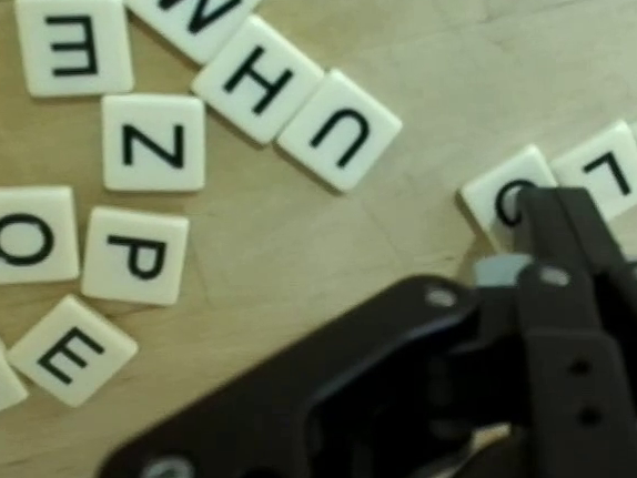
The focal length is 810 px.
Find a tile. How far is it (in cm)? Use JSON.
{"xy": [72, 30], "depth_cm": 14.7}
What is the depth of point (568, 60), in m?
0.17
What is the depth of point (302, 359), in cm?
10.5
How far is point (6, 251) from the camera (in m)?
0.16
